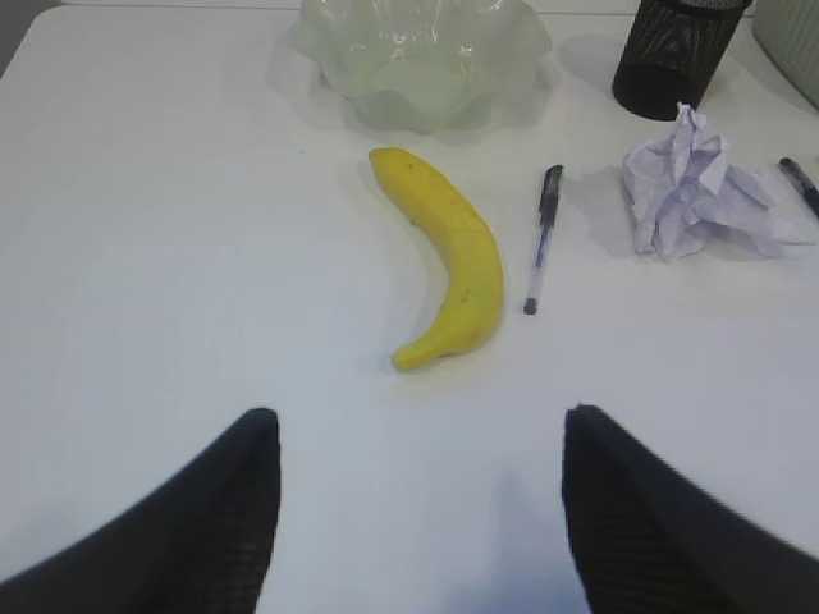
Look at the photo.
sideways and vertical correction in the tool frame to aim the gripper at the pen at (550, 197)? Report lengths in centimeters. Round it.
right: 10 cm, then down: 4 cm
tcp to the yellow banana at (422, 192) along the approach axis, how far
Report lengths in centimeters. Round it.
34 cm
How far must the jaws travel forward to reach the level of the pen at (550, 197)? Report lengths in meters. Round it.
0.38 m
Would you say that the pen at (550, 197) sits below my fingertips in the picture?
no
